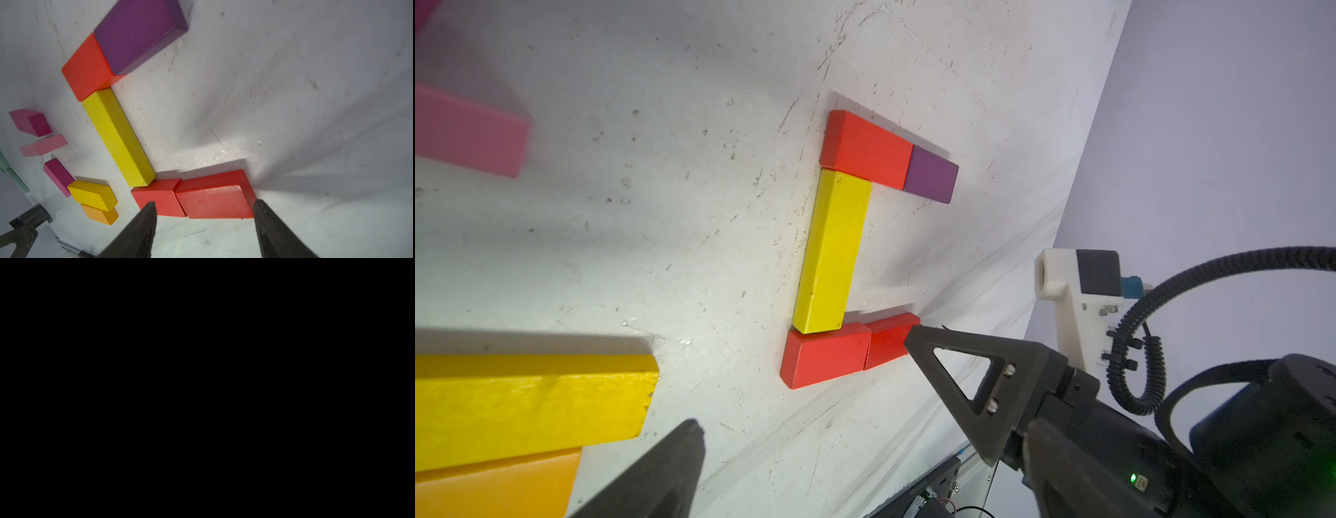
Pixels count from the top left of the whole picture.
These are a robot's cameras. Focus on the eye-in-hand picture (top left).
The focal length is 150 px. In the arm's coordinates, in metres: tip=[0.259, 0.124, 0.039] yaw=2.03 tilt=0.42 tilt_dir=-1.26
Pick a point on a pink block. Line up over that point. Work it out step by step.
Pink block: pixel (42, 145)
Spot straight below the gripper: (212, 192)
Error right in the picture: about -0.226 m
Error up in the picture: about -0.011 m (as if seen from straight overhead; perspective puts the point's pixel above the landing spot)
Picture right, in the arm's axes = (cos(yaw), sin(yaw)) = (cos(2.03), sin(2.03)) = (-0.443, 0.896)
Picture up, in the arm's axes = (-sin(yaw), cos(yaw)) = (-0.896, -0.443)
Move = error right * picture right + error up * picture up = -0.226 * (-0.443, 0.896) + (-0.011) * (-0.896, -0.443) = (0.110, -0.198) m
Target = tip + move = (0.259, 0.124) + (0.110, -0.198) = (0.369, -0.074) m
Length of the move = sqrt(0.110^2 + (-0.198)^2) = 0.227 m
Lined up before the move (within 0.02 m)? 0.227 >= 0.02, so no
